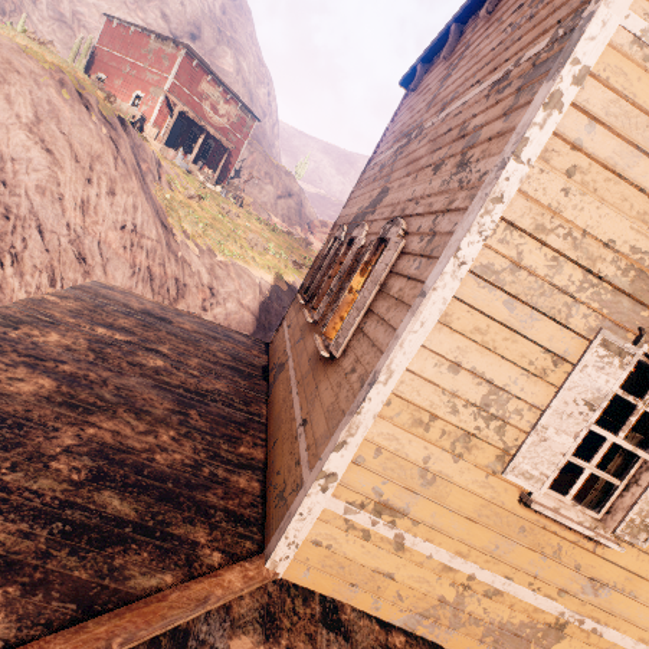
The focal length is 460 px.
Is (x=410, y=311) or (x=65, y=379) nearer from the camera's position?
(x=410, y=311)

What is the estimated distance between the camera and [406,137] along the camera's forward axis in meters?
7.80

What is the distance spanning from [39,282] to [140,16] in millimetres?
60081

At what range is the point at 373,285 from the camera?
15.8 ft

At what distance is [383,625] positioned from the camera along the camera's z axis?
3916 mm

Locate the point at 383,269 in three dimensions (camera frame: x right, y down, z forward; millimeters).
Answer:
(589, -557, 4807)

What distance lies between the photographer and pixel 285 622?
11.2ft

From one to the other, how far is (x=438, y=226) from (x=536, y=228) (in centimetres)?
82

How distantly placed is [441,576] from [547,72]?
405 centimetres

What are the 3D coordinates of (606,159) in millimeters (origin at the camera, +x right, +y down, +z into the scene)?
(1966, -1158, 3415)

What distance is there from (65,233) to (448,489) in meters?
15.2

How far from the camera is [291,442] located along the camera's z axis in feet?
16.4

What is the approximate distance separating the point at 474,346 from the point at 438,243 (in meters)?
0.88

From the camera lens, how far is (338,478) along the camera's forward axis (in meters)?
3.64

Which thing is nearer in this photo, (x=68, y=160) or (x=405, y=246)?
(x=405, y=246)

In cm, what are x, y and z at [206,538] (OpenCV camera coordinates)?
(-101, 182, 380)

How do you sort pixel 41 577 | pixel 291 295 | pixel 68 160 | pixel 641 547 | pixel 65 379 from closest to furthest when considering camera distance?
pixel 41 577
pixel 641 547
pixel 65 379
pixel 68 160
pixel 291 295

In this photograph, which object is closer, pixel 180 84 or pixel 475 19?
pixel 475 19

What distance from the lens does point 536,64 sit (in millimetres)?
3855

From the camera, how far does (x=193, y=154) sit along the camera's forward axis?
32.6 meters

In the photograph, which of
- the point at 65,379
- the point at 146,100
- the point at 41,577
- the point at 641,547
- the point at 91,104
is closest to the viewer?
the point at 41,577

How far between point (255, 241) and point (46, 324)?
19.3 m

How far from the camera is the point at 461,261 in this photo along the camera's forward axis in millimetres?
3415
